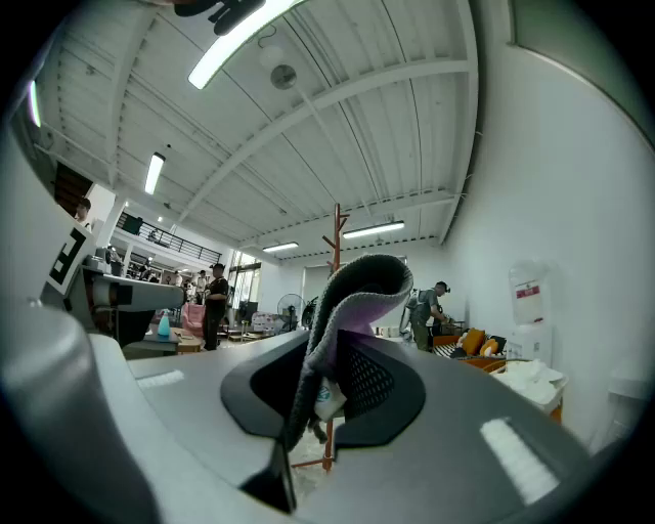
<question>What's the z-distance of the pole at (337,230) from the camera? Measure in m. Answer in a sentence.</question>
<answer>That's 0.89 meters.</answer>
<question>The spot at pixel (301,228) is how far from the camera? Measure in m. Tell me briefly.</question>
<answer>Depth: 3.35 meters.</answer>
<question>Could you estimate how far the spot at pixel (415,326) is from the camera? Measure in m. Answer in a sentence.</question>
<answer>Its depth is about 2.24 meters.</answer>
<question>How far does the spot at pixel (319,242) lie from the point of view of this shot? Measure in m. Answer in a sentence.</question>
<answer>I'd say 4.25 meters.</answer>
